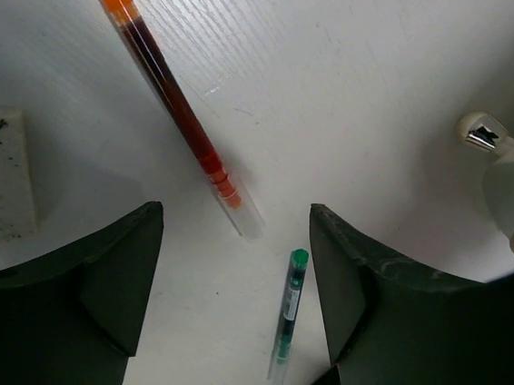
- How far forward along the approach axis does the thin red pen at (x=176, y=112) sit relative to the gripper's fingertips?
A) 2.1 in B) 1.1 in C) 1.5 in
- C)
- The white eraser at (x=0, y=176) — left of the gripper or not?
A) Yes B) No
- A)
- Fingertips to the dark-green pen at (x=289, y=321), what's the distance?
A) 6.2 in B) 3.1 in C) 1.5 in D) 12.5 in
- A)
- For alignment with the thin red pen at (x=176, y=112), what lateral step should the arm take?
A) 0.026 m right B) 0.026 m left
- B)
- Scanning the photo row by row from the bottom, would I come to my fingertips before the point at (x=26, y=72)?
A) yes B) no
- A)
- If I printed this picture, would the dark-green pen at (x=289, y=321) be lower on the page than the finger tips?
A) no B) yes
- B)
